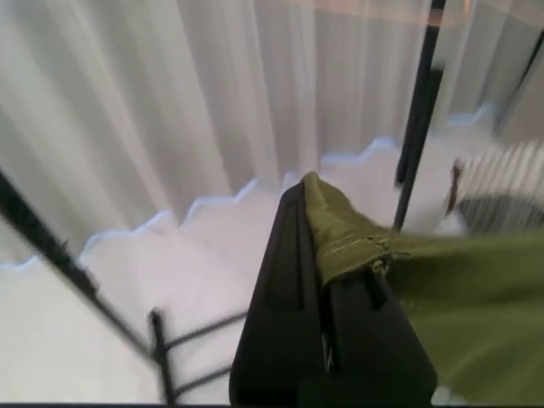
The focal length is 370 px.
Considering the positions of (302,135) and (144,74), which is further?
(302,135)

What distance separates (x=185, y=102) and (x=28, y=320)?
0.893m

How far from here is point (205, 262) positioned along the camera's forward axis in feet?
4.311

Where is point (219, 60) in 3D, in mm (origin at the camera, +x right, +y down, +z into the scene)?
(-160, -446, 1138)

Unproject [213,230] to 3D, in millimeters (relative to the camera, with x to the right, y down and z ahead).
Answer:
(-219, 103, 1410)

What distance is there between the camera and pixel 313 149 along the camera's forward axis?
144.2 cm

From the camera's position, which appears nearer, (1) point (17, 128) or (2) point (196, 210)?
(1) point (17, 128)

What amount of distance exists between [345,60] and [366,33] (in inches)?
4.33

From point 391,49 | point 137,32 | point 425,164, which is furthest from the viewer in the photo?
point 425,164

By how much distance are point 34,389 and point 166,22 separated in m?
1.119

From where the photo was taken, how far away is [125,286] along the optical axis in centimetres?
127.7

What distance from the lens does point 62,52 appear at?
0.982 meters

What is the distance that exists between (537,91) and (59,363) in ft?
6.352

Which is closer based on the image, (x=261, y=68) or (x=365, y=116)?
(x=261, y=68)

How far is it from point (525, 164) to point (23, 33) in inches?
52.58

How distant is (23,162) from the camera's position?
3.764 feet

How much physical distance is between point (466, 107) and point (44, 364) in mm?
1922

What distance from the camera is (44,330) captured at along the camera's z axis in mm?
1190

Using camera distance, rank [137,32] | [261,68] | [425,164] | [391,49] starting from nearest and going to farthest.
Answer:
1. [137,32]
2. [261,68]
3. [391,49]
4. [425,164]

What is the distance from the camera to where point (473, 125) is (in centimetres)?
170.1

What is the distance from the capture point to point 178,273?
50.85 inches

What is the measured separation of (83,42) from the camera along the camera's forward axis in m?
0.973

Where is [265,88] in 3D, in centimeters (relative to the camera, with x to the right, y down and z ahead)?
(-1.6, -37.9, 120.7)
